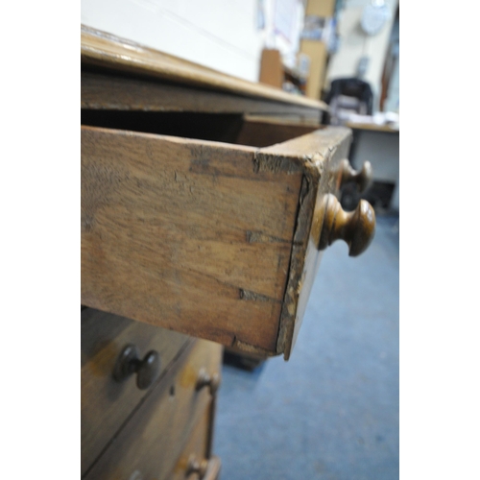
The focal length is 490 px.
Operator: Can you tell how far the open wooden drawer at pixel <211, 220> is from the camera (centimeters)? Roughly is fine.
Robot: 37 centimetres
